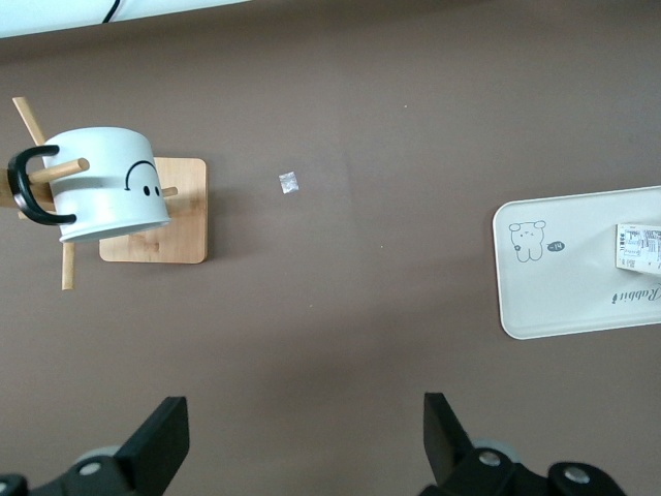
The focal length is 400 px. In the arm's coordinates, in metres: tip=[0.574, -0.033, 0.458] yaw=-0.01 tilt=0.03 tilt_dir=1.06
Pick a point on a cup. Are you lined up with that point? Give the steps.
Cup: pixel (114, 198)
Going straight down, the gripper lands at: (323, 274)
Offset right in the image: about -0.172 m
Offset up in the image: about 0.101 m
Image right, in the arm's axes = (cos(yaw), sin(yaw)) = (cos(-0.01), sin(-0.01)) = (1.000, -0.010)
Image up, in the arm's axes = (-sin(yaw), cos(yaw)) = (0.010, 1.000)
Move = offset right * image right + offset up * image up = -0.172 * (1.000, -0.010) + 0.101 * (0.010, 1.000) = (-0.171, 0.103) m
New position = tip + move = (0.574, -0.033) + (-0.171, 0.103) = (0.403, 0.070) m
Length of the move = sqrt((-0.171)^2 + 0.103^2) = 0.200 m
Lined up (within 0.02 m)? 0.200 >= 0.02, so no
